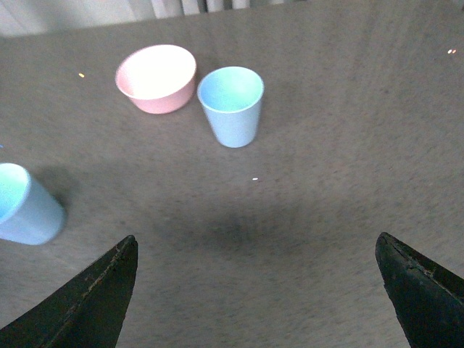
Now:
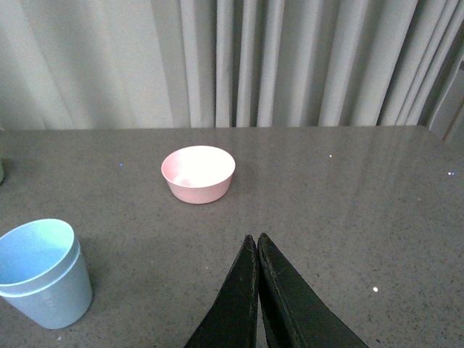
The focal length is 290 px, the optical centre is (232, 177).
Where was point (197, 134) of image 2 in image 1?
[163, 27]
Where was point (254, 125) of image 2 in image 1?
[229, 7]
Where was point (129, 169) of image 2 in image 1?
[91, 79]
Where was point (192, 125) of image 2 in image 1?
[157, 15]
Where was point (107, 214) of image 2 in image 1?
[73, 133]
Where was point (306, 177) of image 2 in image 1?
[280, 71]
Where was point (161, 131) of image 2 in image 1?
[122, 27]
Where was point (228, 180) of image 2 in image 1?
[191, 84]
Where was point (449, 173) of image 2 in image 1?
[449, 51]
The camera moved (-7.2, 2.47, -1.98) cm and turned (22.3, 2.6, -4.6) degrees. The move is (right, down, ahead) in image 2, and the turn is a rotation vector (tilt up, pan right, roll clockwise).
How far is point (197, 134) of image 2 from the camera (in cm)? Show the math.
Same point in image 1: (163, 27)
Lens distortion: small
With the camera's turn undone = (163, 27) rotated by (-22.3, -2.6, 4.6) degrees = (164, 146)
Parallax in x = 164 - 197 = -33 px
Pixels from centre = 164 - 232 = -68 px
Depth = (focal length * move right - pixels from centre * move ahead) / parallax = (290 * (-7.2) - (-68) * (-1.98)) / (-33) = (-2088 - 134.64) / (-33) = -2222.64 / (-33) = 67.4 cm
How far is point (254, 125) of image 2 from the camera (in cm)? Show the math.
Same point in image 1: (229, 7)
Lens distortion: small
With the camera's turn undone = (229, 7) rotated by (-22.3, -2.6, 4.6) degrees = (225, 135)
Parallax in x = 225 - 254 = -29 px
Pixels from centre = 225 - 232 = -7 px
Depth = (focal length * move right - pixels from centre * move ahead) / parallax = (290 * (-7.2) - (-7) * (-1.98)) / (-29) = (-2088 - 13.86) / (-29) = -2101.86 / (-29) = 72.5 cm
